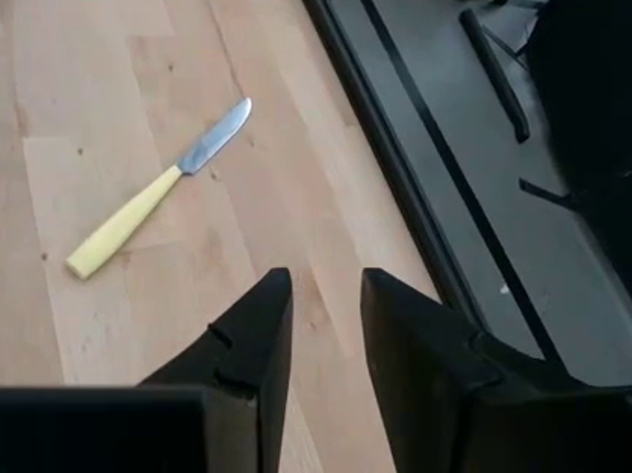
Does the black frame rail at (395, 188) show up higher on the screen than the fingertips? Yes.
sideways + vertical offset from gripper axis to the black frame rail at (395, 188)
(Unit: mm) To line the gripper up with the black frame rail at (395, 188) in its own frame, it should move 100 millimeters right and 92 millimeters down.
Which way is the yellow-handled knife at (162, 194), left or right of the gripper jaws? Confirmed: left.
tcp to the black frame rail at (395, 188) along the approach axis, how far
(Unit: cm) 33.8 centimeters ahead.
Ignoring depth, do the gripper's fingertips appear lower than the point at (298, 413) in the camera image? No.
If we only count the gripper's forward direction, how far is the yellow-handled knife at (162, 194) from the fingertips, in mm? I'd say 246 millimeters.
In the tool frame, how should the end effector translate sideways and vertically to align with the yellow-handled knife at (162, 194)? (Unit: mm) Move the gripper 95 millimeters left and 65 millimeters down.
